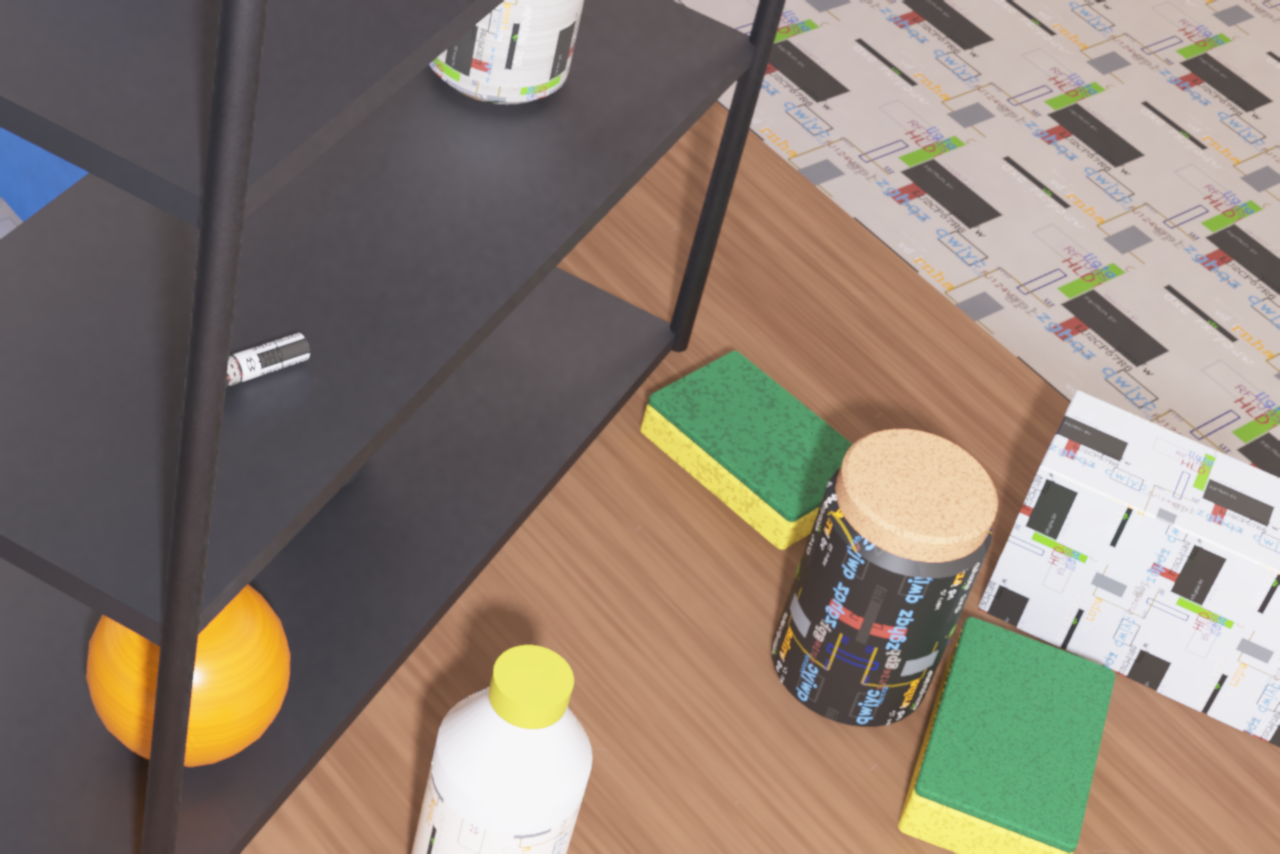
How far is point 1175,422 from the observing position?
102.34 inches

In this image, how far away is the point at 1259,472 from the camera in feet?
3.664

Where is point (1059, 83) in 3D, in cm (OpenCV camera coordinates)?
(53.8, -44.0, 305.1)

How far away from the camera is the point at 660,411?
118.0 centimetres

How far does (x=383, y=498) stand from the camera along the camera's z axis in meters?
1.115

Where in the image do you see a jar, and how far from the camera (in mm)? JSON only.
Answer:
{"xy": [884, 577], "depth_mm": 1014}

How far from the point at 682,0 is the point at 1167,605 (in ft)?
6.623

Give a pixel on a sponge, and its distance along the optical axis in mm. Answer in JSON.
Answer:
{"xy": [1008, 747], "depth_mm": 1051}

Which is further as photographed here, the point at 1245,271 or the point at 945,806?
the point at 1245,271

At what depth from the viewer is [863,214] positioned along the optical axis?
2.763 meters

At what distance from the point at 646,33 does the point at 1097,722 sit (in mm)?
378

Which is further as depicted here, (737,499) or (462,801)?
(737,499)

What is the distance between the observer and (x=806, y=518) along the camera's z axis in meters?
1.153

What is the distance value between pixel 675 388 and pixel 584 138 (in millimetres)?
188

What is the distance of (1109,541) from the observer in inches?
43.23

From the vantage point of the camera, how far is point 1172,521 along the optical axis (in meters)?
1.079

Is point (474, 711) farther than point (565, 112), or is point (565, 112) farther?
point (565, 112)

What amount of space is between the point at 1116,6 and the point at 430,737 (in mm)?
2412

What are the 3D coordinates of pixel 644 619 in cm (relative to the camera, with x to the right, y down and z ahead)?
(0.2, 9.0, 110.8)
